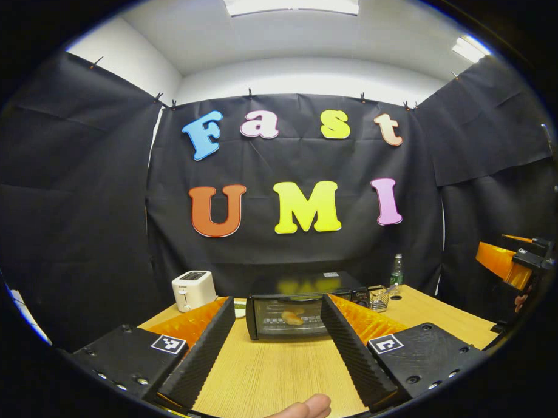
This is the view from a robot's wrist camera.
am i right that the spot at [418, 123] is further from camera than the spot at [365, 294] Yes
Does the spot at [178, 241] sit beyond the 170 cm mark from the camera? No
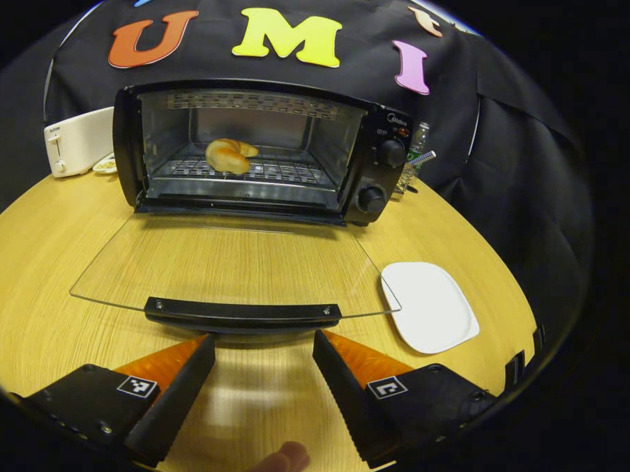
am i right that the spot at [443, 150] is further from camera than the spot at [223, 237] Yes
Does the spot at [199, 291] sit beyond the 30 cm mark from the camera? No
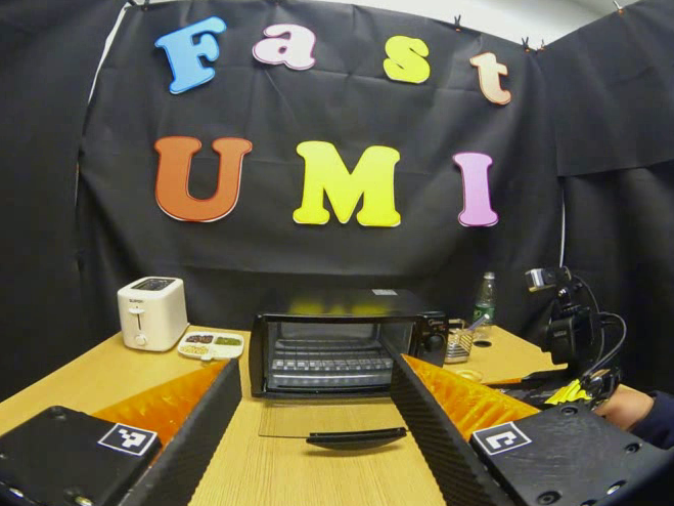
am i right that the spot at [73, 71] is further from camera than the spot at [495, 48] No
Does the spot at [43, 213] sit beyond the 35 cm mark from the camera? Yes
